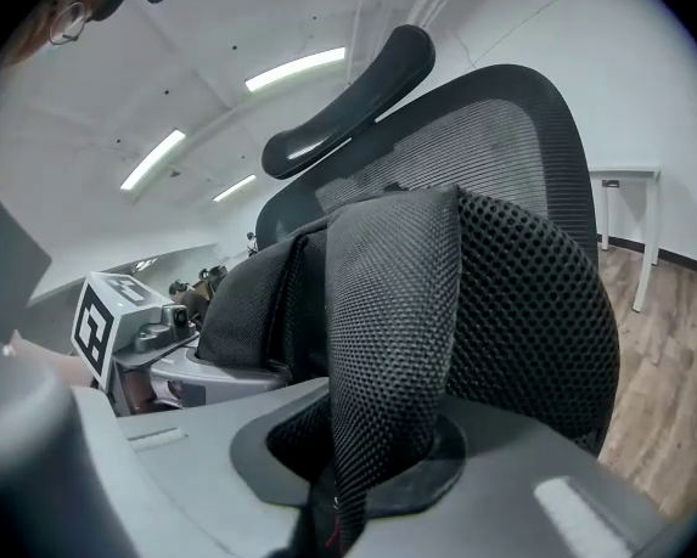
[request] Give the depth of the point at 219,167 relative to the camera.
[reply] The distance from the camera to the point at 219,167 is 3461 mm.
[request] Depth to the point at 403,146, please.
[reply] The point at 403,146 has a depth from the camera of 200 mm.
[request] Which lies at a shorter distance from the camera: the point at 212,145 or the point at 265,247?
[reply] When the point at 212,145 and the point at 265,247 are compared by distance to the camera, the closer is the point at 265,247.
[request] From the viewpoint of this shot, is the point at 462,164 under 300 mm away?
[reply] yep
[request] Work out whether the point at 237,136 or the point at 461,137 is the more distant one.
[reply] For the point at 237,136 versus the point at 461,137, the deeper object is the point at 237,136.
